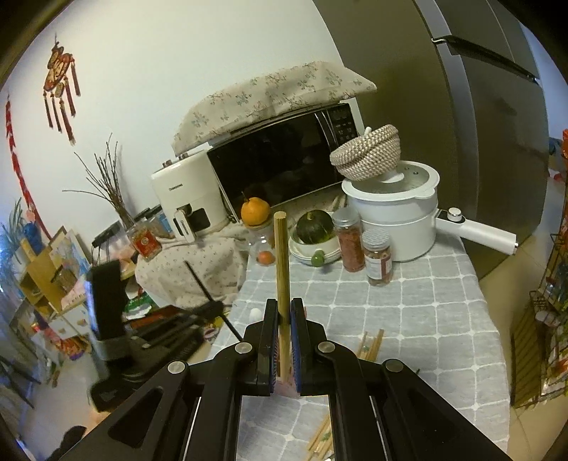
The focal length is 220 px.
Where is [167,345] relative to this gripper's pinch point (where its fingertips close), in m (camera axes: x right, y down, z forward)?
(-0.097, 0.042, 0.017)

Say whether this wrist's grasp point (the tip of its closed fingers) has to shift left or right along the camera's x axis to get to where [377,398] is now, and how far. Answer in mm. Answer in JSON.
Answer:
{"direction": "right", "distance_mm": 30}

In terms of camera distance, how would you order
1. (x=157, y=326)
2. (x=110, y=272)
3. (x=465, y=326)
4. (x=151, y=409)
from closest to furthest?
(x=151, y=409)
(x=110, y=272)
(x=157, y=326)
(x=465, y=326)

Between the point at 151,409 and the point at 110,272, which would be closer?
the point at 151,409

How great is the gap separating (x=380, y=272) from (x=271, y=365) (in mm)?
396

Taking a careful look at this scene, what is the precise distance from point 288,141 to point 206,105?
25.5 cm

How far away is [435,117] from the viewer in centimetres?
40.9

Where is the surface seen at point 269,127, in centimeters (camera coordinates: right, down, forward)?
(-4.3, -33.7, 53.8)

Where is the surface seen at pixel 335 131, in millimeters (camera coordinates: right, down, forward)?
(146, -347, 562)

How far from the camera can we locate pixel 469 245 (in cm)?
50.6

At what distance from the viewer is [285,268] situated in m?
0.10

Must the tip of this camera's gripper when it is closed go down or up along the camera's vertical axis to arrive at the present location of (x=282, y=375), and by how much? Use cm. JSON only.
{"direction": "down", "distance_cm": 4.3}

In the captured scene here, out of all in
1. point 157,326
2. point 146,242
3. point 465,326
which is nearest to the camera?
point 157,326

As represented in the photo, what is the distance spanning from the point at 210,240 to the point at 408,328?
64.4cm

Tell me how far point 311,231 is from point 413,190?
0.882 ft

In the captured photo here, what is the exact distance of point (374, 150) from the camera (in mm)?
376

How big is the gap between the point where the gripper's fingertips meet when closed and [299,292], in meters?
0.39

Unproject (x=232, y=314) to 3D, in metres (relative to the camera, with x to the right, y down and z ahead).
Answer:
(-0.133, 0.163, 0.521)

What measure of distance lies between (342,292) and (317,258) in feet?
0.31

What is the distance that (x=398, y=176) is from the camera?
0.42 metres

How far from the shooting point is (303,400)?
300mm

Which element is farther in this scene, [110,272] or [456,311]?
[456,311]

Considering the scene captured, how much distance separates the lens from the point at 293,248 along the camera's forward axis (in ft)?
1.90

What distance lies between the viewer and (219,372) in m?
0.06

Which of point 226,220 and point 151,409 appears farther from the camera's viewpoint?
point 226,220

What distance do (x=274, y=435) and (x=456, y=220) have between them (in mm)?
522

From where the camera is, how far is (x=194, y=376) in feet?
0.21
